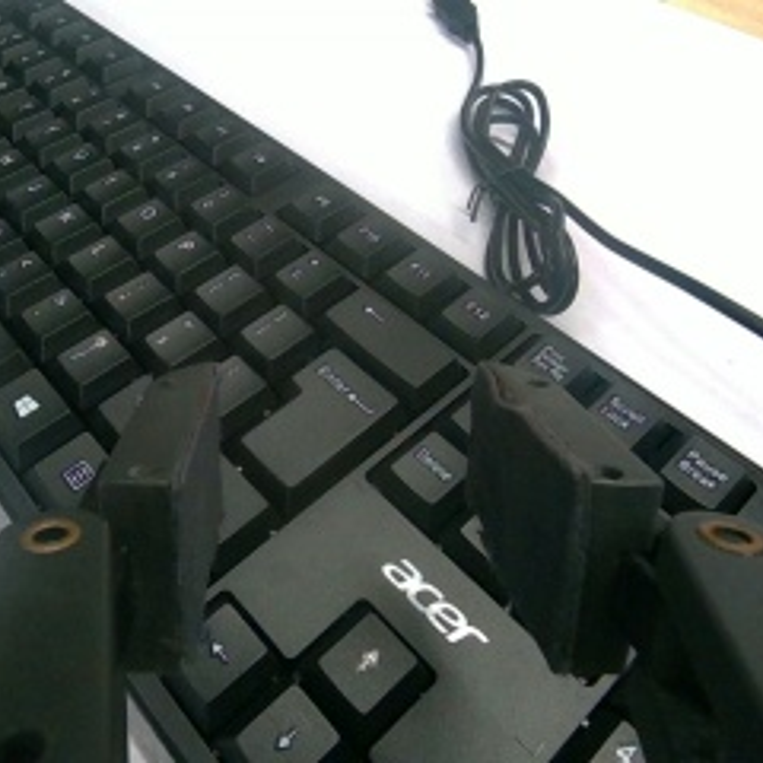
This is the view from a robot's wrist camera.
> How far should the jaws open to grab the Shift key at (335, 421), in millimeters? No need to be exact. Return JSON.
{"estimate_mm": 19}
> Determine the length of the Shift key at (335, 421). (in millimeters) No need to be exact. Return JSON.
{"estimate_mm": 34}
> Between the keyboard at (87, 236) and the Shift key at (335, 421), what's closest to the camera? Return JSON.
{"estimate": "Shift key"}
